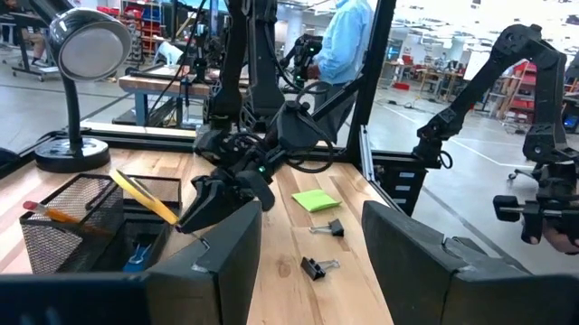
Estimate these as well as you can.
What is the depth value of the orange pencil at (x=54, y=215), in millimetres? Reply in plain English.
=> In camera coordinates, the orange pencil at (x=54, y=215) has a depth of 294 mm.
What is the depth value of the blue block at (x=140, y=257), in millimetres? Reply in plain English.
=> In camera coordinates, the blue block at (x=140, y=257) has a depth of 379 mm.
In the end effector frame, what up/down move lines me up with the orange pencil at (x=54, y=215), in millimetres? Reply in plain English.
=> From the hand camera's perspective, the orange pencil at (x=54, y=215) is offset from the gripper centerline by 93 mm down.
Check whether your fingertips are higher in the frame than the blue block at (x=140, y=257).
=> Yes.
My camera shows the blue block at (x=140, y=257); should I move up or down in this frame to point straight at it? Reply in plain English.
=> For pointing at the blue block at (x=140, y=257), the required shift in the wrist image is down.
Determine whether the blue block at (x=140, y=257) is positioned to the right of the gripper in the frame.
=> no
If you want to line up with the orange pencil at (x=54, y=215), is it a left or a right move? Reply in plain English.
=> To grasp the orange pencil at (x=54, y=215), the jaws have to slide left.
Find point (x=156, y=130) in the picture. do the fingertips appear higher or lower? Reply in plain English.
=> In the picture, the fingertips appear lower than point (x=156, y=130).
